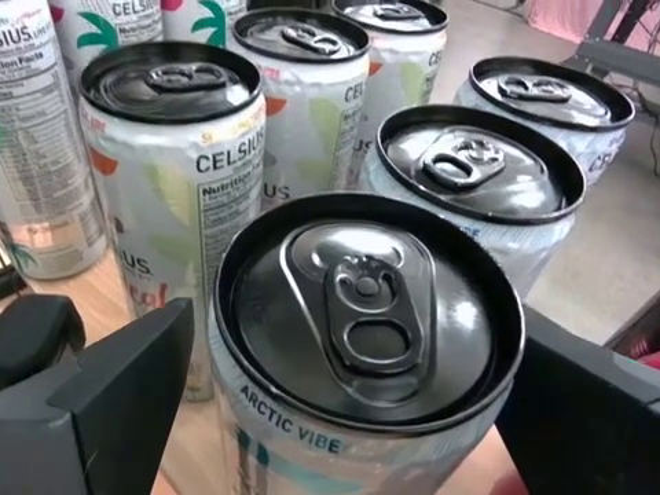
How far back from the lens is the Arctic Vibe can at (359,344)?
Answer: About 77 millimetres from the camera.
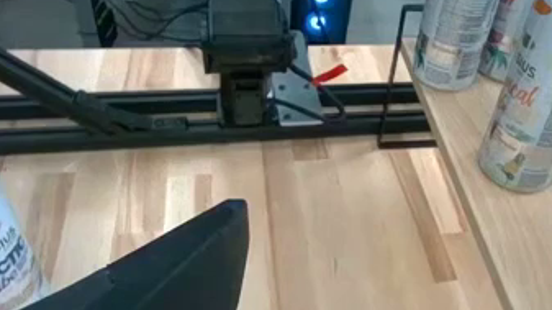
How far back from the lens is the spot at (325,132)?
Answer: About 610 millimetres from the camera.
